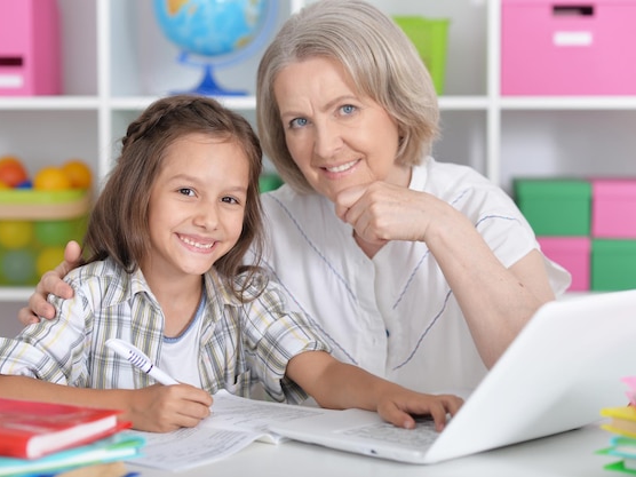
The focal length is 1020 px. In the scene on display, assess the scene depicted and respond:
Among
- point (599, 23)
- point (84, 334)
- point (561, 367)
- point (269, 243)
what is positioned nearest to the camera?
point (561, 367)

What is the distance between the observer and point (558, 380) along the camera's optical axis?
3.55 ft

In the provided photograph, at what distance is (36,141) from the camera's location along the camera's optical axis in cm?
307

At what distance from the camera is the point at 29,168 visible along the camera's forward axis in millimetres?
3081

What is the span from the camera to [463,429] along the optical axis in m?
1.04

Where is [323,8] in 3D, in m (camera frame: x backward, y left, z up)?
(-1.70, -0.01, 0.38)

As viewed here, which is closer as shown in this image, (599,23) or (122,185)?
(122,185)

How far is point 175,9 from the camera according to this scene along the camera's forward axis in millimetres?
2679

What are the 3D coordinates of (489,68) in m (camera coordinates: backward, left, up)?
(-2.57, -0.43, 0.43)

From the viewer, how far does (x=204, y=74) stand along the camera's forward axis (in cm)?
280

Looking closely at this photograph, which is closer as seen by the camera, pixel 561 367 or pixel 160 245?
pixel 561 367

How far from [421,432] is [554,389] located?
0.57ft

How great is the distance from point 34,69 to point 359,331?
139cm

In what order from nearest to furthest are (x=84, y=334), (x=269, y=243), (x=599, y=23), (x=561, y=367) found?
(x=561, y=367), (x=84, y=334), (x=269, y=243), (x=599, y=23)

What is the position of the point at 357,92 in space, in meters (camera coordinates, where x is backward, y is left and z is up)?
(-1.65, -0.06, 0.24)

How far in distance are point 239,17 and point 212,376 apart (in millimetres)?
1323

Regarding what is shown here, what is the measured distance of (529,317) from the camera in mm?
1472

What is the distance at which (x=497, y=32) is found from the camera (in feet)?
8.41

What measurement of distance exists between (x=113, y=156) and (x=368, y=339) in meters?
1.11

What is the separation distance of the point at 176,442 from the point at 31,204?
1643mm

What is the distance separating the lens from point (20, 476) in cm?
91

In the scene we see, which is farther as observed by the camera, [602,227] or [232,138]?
[602,227]

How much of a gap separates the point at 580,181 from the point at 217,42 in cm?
101
